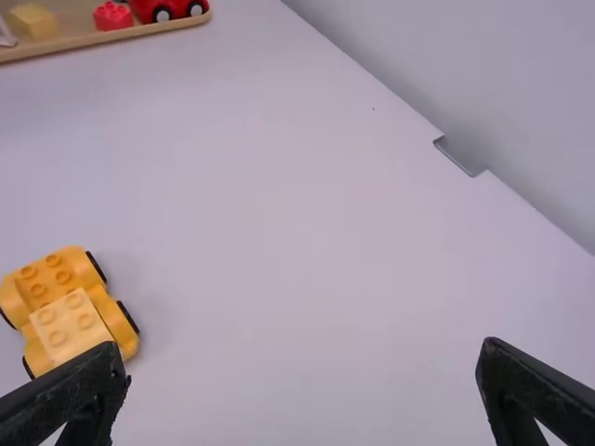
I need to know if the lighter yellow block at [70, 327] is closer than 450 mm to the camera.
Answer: yes
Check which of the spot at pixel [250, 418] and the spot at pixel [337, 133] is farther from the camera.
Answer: spot at pixel [337, 133]
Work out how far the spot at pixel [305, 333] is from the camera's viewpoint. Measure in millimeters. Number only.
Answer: 274
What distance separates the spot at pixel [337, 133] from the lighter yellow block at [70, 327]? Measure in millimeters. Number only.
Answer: 315
